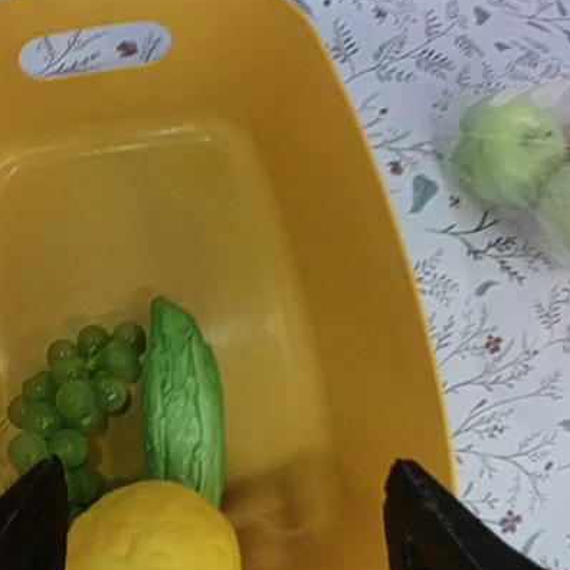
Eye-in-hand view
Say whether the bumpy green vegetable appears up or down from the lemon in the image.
up
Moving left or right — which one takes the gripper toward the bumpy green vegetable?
left
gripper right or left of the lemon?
right
